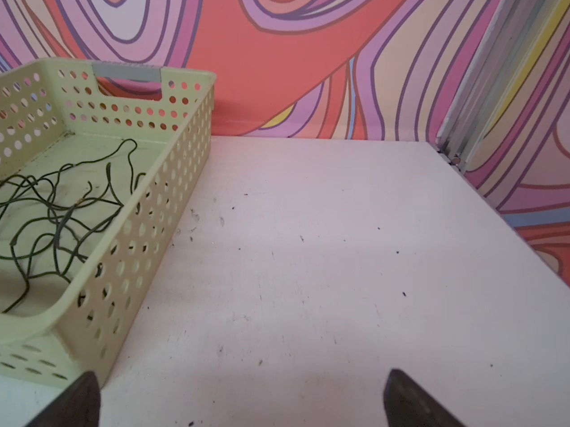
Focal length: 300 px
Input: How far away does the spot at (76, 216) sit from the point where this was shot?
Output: Around 9.6 inches.
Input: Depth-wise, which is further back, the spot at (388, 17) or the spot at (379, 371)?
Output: The spot at (388, 17).
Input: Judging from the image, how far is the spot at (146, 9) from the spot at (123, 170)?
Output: Around 7.4 inches.
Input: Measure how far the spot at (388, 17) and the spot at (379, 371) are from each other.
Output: Around 14.4 inches.
